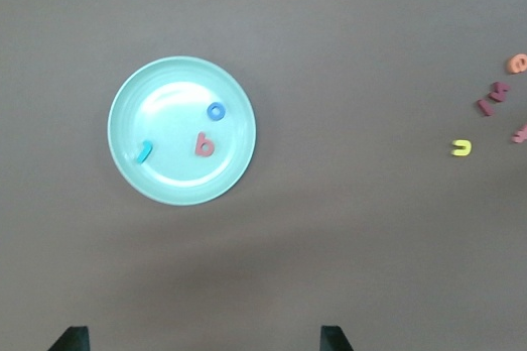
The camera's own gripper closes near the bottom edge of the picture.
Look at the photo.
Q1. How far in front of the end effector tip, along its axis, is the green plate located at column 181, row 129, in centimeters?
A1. 39.0 centimeters

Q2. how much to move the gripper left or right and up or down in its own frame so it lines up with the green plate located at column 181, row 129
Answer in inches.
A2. left: 2.3 inches / up: 4.3 inches

